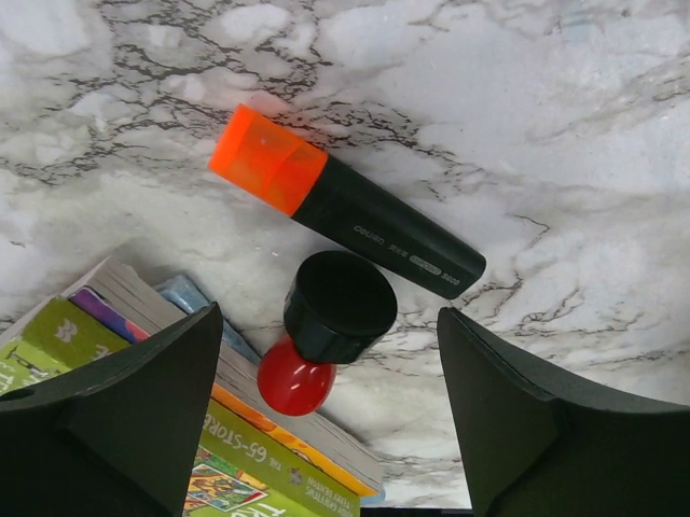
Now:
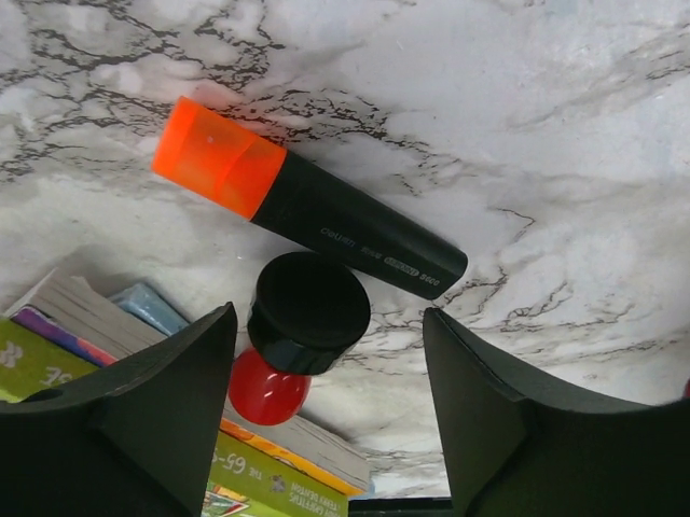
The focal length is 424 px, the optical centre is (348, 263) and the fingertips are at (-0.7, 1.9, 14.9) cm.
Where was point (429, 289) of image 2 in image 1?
[449, 288]
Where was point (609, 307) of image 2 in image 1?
[619, 315]
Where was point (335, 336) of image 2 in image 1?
[365, 326]
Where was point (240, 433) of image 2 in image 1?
[263, 423]
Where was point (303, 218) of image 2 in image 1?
[339, 216]
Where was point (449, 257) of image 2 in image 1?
[468, 259]
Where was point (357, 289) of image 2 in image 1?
[384, 285]
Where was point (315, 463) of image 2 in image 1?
[331, 459]
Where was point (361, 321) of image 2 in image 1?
[389, 314]
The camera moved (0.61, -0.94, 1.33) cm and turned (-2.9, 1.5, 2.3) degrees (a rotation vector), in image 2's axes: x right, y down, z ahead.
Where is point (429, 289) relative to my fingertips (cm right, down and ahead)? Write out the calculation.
Match in image 1: (449, 288)
Lens distortion: small
Corrected for the turn = (449, 288) rotated by (2.9, -1.5, -2.3) degrees = (438, 263)
Disparity in y = 263 - 289 = -26 px
Pixels from centre = 263 - 263 = 0 px
Depth = (focal length * move down - pixels from centre * move ahead) / disparity = (424 * (-0.94) - 0 * 1.33) / (-26) = (-398.56 - 0) / (-26) = -398.56 / (-26) = 15.3 cm
Right of the camera = (x - centre x) * depth / focal length = (429 - 348) * 15.3 / 424 = 2.9 cm
Down from the camera = (y - centre y) * depth / focal length = (289 - 263) * 15.3 / 424 = 0.9 cm
Offset = (right, down, depth) - fingertips = (2.9, 0.9, 15.3) - (-0.7, 1.9, 14.9) = (3.6, -1.0, 0.4) cm
Would the fingertips close on that exact spot? maybe
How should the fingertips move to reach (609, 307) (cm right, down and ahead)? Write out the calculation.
Match in image 1: (619, 315)
Lens distortion: small
Corrected for the turn = (619, 315) rotated by (2.9, -1.5, -2.3) degrees = (604, 282)
Disparity in y = 282 - 307 = -25 px
Pixels from centre = 282 - 263 = 19 px
Depth = (focal length * move down - pixels from centre * move ahead) / disparity = (424 * (-0.94) - 19 * 1.33) / (-25) = (-398.56 - 25.27) / (-25) = -423.83 / (-25) = 17.0 cm
Right of the camera = (x - centre x) * depth / focal length = (609 - 348) * 17.0 / 424 = 10.5 cm
Down from the camera = (y - centre y) * depth / focal length = (307 - 263) * 17.0 / 424 = 1.8 cm
Offset = (right, down, depth) - fingertips = (10.5, 1.8, 17.0) - (-0.7, 1.9, 14.9) = (11.2, -0.1, 2.1) cm
Would the fingertips close on that exact spot? no
